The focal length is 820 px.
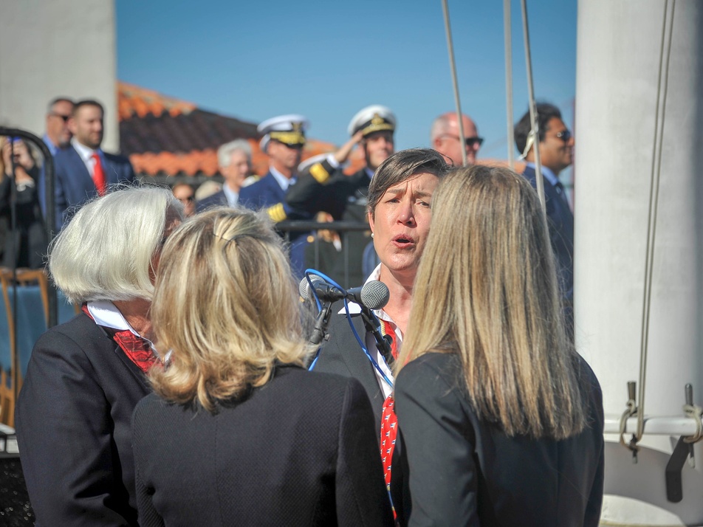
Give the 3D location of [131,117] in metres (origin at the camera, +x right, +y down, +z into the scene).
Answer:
(-3.05, -2.03, 11.39)

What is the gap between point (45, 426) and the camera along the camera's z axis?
1.86 meters

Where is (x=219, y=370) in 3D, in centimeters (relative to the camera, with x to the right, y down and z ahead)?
(-25, 20, 156)

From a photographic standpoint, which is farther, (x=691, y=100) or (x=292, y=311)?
(x=691, y=100)

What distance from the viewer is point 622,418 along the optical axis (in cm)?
299

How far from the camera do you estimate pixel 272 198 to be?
7145 millimetres

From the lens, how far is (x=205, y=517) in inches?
61.1

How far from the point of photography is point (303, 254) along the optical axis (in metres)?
5.97

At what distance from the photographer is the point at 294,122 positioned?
25.6ft

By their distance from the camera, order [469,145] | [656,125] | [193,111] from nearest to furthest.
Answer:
[656,125] < [469,145] < [193,111]

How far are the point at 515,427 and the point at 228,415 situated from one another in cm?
54

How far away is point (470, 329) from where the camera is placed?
1.55 meters

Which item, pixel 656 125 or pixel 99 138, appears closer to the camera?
pixel 656 125

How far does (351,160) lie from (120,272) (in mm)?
6220

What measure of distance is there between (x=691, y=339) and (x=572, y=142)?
13.0 feet

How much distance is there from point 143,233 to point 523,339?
1.01 m

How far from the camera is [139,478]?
5.44 feet

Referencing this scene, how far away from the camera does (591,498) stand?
1791 millimetres

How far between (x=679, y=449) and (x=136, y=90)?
9562 mm

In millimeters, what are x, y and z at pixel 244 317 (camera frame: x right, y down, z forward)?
(-208, 104, 1597)

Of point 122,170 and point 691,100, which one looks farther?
point 122,170

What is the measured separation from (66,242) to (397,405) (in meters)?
1.02

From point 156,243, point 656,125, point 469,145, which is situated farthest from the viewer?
point 469,145
